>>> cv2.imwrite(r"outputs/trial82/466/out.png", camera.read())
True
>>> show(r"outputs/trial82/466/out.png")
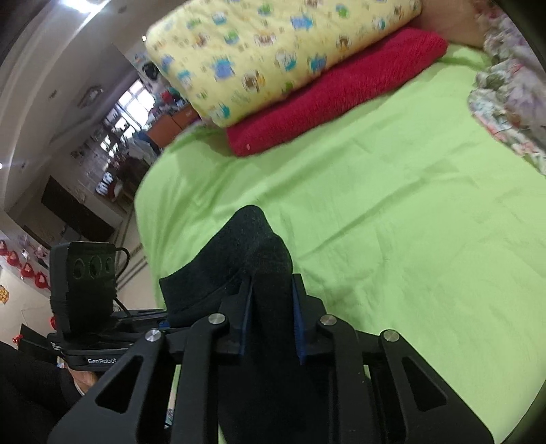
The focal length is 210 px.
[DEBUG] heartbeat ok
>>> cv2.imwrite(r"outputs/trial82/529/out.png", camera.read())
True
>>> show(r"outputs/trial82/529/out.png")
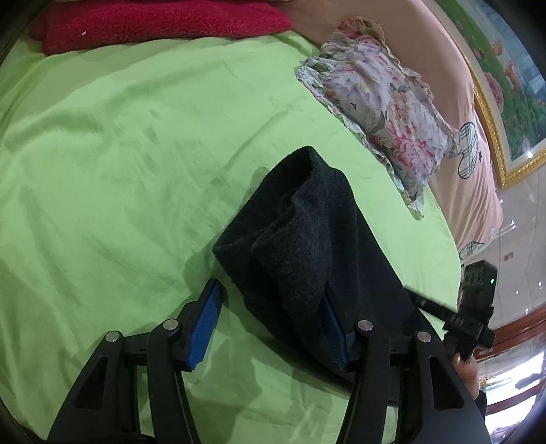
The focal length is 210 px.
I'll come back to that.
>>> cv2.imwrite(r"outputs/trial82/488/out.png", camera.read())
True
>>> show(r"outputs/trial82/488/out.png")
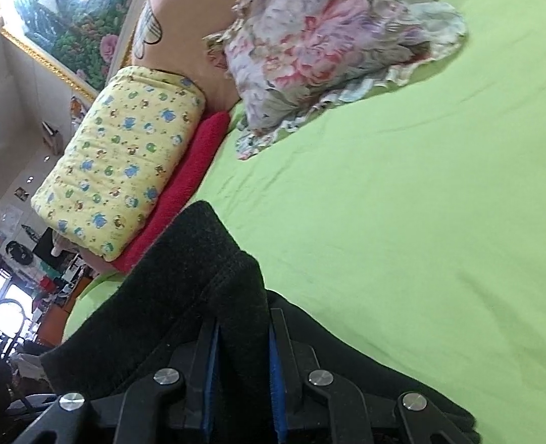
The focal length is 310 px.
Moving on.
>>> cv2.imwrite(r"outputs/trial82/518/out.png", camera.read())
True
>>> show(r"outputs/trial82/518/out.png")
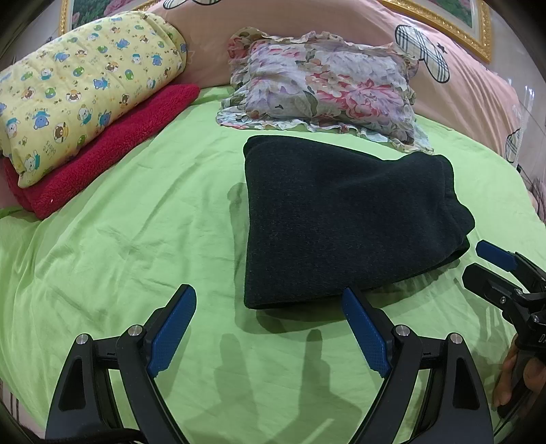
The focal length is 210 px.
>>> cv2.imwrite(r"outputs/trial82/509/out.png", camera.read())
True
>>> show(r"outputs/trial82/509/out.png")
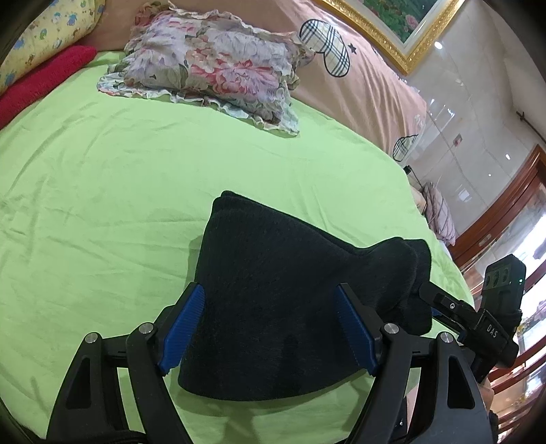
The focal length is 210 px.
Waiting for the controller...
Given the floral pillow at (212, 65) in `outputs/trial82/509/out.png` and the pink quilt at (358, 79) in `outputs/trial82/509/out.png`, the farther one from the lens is the pink quilt.
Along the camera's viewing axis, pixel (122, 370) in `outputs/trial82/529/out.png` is 1.9 inches out.
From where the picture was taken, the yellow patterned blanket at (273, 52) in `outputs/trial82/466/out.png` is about 8.1 inches away.
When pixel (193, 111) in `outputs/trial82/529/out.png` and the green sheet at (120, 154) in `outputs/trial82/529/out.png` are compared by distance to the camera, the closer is the green sheet at (120, 154) in `outputs/trial82/529/out.png`.
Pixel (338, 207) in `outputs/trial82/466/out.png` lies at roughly 7.4 inches from the camera.
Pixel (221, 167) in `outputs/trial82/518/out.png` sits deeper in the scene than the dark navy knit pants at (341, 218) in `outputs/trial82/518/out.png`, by 4.7 inches.
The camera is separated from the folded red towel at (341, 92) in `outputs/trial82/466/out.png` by 9.3 inches.
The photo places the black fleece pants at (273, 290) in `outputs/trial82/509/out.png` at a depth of 6.1 inches.
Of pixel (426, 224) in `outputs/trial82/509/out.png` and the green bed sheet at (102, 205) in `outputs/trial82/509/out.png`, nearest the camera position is the green bed sheet at (102, 205) in `outputs/trial82/509/out.png`.
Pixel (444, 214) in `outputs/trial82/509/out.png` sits 47.7 inches from the camera.
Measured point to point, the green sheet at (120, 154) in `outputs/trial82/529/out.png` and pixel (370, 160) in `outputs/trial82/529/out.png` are 15.6 inches apart.
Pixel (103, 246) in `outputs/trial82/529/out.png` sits 3.1 inches from the camera.
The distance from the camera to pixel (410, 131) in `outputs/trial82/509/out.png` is 28.4 inches.
